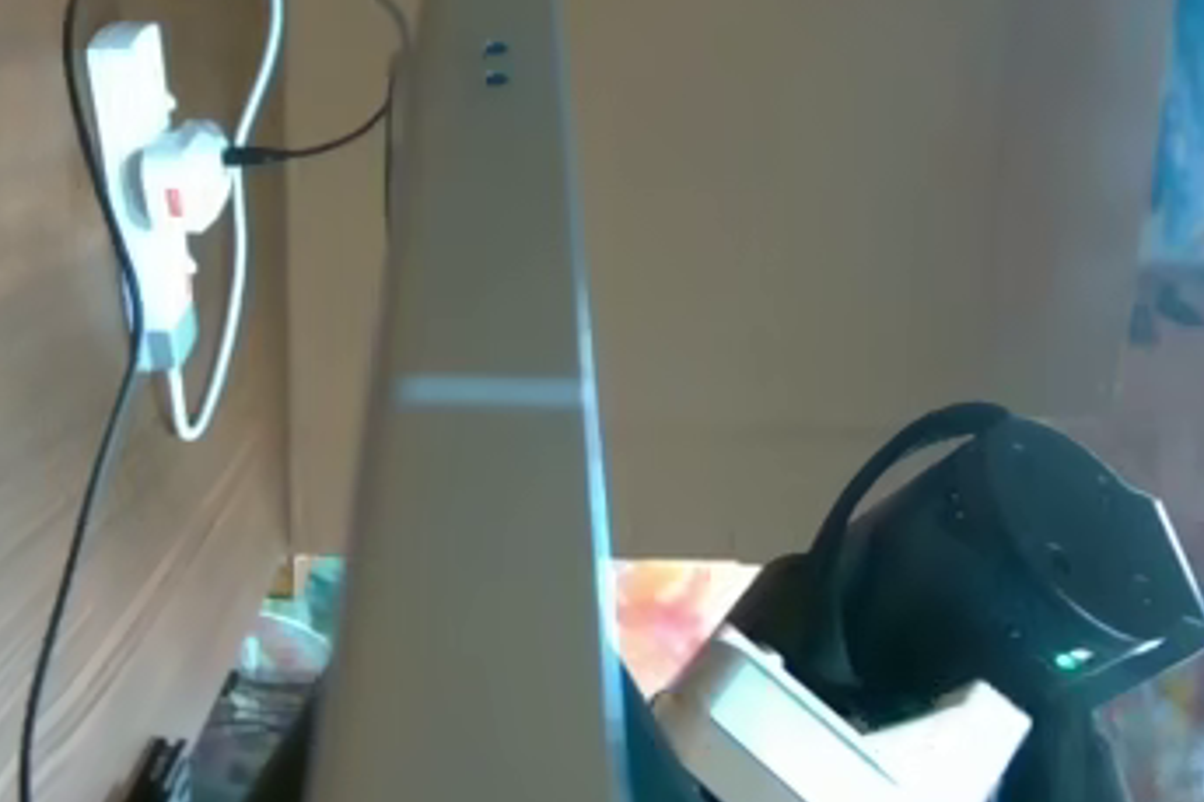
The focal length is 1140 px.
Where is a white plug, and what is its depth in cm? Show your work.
Pixel: (162, 169)
Edges: (115, 202), (228, 181)
Size in the image = sqrt((228 - 115)**2 + (202 - 181)**2) = 115 px
Physical size ~ 6.1 cm
Distance from the camera = focal length * physical size / size in the image = 1140 * 6.1 / 115 = 60.5 cm
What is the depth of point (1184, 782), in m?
2.819
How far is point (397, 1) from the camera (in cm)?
99.5
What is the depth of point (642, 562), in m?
1.130
